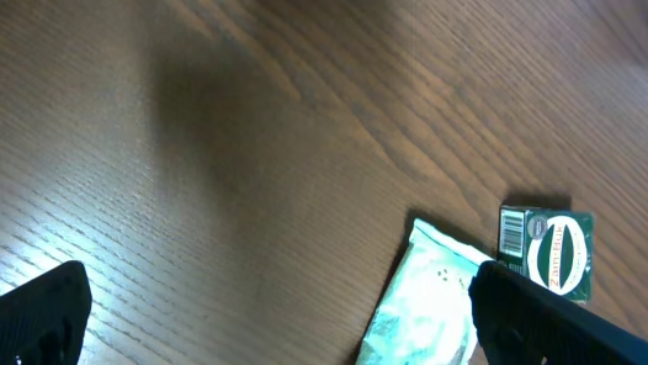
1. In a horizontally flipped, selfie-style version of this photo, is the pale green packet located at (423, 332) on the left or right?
left
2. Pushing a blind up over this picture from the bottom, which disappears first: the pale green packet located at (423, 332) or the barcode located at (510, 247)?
the pale green packet
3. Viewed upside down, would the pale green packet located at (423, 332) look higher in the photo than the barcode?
yes
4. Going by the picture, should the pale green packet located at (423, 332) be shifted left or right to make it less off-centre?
left
